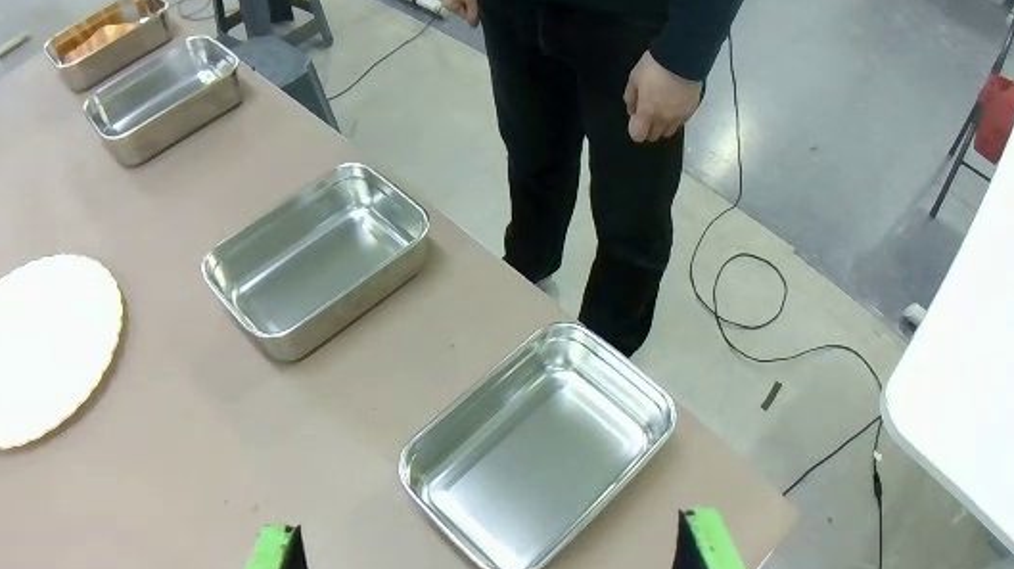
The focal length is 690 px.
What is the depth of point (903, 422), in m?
0.532
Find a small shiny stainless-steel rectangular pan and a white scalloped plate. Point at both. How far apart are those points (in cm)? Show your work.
Small shiny stainless-steel rectangular pan: at (307, 269), depth ≈ 63.8 cm
White scalloped plate: at (29, 355), depth ≈ 59.4 cm
Gap in the image plane ≈ 29.2 cm
Depth gap = 63.8 - 59.4 = 4.4 cm
Straight-line distance = sqrt(gap in the image plane^2 + depth gap^2) = sqrt(29.2^2 + 4.4^2) = 29.5 cm
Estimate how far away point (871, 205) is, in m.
1.802
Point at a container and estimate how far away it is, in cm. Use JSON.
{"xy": [200, 68], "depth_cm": 80.3}
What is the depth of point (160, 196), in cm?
71.1
